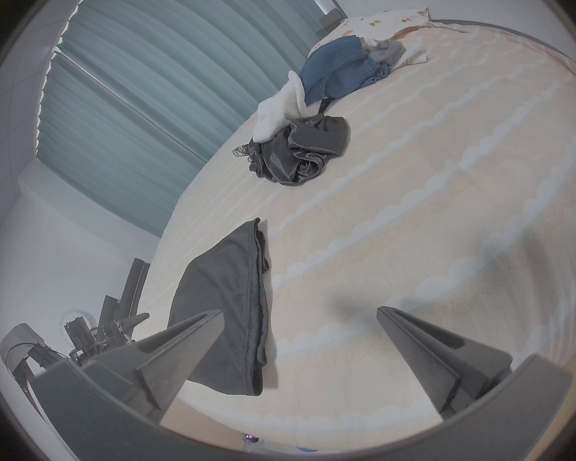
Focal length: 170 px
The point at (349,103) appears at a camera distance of 28 centimetres.
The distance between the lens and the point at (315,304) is 15 centimetres.
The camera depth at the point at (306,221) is 21 centimetres.
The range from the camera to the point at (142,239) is 209 centimetres.
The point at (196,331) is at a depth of 7 centimetres.
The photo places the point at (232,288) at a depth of 23 centimetres.
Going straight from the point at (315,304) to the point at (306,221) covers 10 centimetres.
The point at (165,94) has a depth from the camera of 101 centimetres.
